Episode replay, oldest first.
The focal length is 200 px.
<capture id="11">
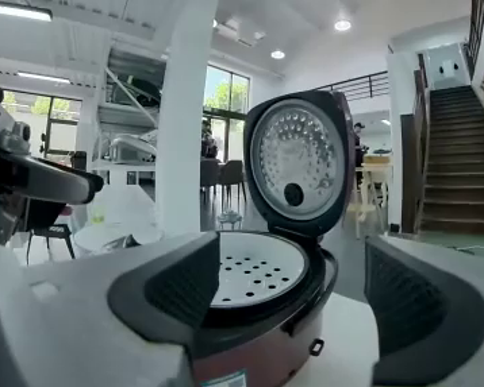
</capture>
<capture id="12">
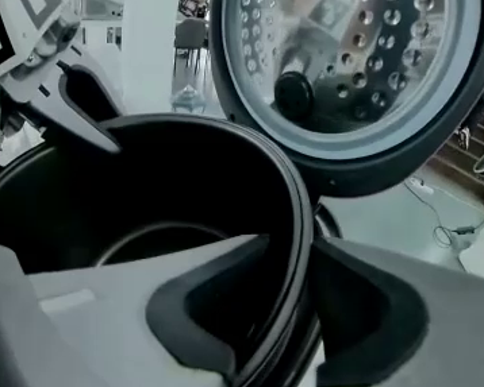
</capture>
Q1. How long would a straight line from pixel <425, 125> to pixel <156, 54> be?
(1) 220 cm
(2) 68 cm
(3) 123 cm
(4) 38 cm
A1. (3)

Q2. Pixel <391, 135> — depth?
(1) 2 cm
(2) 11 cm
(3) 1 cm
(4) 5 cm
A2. (2)

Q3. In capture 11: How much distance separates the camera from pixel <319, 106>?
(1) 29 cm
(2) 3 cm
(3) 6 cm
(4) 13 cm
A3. (1)

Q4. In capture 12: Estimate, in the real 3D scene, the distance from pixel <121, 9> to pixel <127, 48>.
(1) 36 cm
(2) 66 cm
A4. (2)

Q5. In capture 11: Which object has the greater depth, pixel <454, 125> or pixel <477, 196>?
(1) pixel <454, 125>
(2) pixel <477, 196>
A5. (1)

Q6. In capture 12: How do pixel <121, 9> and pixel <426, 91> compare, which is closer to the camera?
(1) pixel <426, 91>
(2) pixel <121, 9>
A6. (1)

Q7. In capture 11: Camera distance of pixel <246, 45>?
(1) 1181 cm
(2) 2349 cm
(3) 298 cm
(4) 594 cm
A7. (4)

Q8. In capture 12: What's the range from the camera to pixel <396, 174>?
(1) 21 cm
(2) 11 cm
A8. (2)

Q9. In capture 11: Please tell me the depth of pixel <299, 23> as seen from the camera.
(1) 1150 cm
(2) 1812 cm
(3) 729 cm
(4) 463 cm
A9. (4)

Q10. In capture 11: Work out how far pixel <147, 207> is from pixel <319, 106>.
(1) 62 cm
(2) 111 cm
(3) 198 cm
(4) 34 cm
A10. (3)

